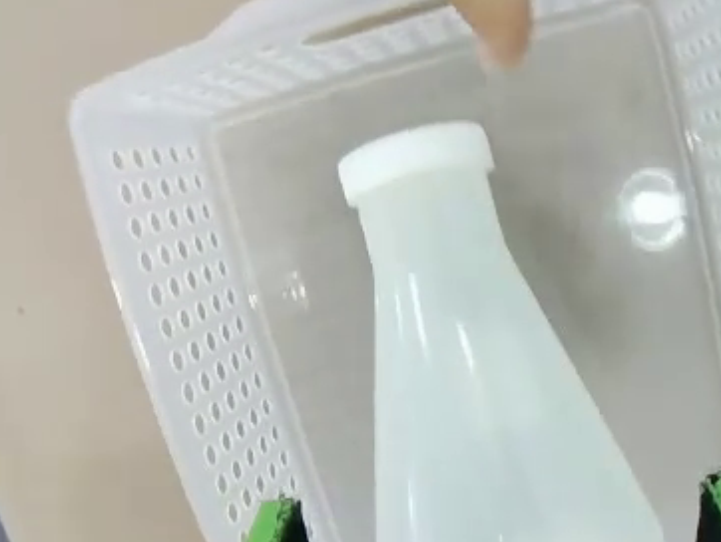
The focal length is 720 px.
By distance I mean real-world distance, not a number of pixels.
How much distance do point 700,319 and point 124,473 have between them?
27.4 centimetres

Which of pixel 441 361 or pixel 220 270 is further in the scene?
pixel 220 270

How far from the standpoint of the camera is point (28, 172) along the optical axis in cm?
32.0

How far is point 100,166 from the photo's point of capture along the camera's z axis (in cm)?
23.0

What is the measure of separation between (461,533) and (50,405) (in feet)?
0.76

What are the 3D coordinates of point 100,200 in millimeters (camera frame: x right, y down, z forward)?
(-86, -24, 228)

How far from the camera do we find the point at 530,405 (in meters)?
0.21

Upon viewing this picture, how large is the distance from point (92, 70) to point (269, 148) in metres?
0.10

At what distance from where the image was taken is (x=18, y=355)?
0.34 meters

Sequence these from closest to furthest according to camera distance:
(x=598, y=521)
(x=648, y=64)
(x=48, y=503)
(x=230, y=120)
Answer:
(x=598, y=521), (x=648, y=64), (x=230, y=120), (x=48, y=503)

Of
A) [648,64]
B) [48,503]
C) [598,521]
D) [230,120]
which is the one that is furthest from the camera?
[48,503]

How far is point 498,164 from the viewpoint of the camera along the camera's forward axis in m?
0.27

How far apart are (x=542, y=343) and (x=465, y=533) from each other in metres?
0.06

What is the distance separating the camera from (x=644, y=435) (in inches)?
10.65

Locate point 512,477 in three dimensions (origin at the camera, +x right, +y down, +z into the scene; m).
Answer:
(0.045, 0.062, 0.208)

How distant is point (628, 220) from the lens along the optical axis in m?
0.26

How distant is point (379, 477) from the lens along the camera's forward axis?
22.4 cm

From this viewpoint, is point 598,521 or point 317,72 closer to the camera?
point 598,521

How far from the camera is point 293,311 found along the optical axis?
0.29 m

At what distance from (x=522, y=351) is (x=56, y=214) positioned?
0.22m

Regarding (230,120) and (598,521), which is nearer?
(598,521)

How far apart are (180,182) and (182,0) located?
8.2 centimetres

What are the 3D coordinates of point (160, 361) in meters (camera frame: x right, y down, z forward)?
(-0.069, 0.030, 0.239)
